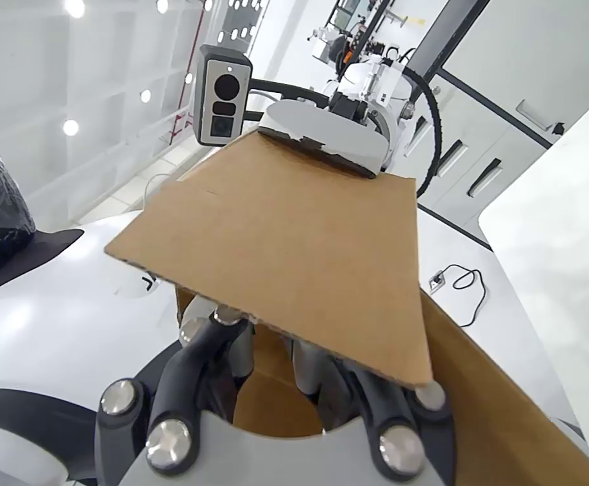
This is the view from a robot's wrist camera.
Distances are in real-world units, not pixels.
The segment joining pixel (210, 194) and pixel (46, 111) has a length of 5.134 m.
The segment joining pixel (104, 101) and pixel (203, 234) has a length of 5.776 m.
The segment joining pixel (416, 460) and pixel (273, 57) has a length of 7.343 m.
